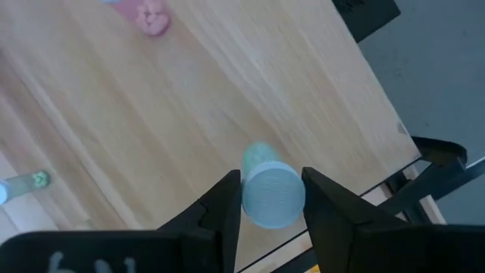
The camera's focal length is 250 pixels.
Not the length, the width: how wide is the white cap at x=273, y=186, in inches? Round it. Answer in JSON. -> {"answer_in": 1}
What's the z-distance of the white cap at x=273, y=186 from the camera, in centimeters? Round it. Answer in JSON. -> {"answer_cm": 9}
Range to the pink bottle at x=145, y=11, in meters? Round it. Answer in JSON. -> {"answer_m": 0.16}
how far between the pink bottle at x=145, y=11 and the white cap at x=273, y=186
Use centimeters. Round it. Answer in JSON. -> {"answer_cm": 14}
